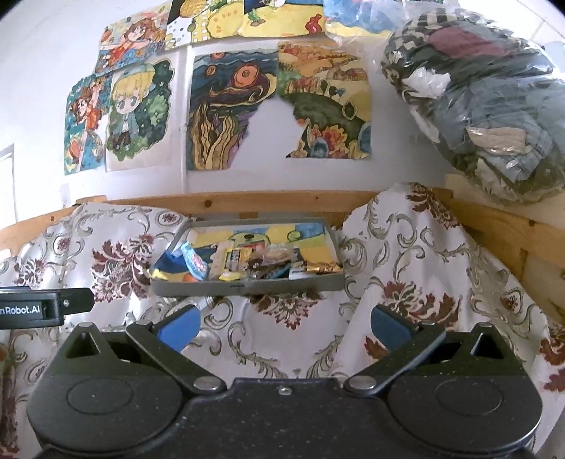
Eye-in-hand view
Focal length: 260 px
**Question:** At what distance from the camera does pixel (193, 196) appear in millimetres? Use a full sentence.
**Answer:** The photo places pixel (193, 196) at a depth of 677 millimeters.

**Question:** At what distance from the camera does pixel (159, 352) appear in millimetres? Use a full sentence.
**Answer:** The photo places pixel (159, 352) at a depth of 67 millimeters.

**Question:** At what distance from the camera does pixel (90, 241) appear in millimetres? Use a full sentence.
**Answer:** The photo places pixel (90, 241) at a depth of 464 millimeters.

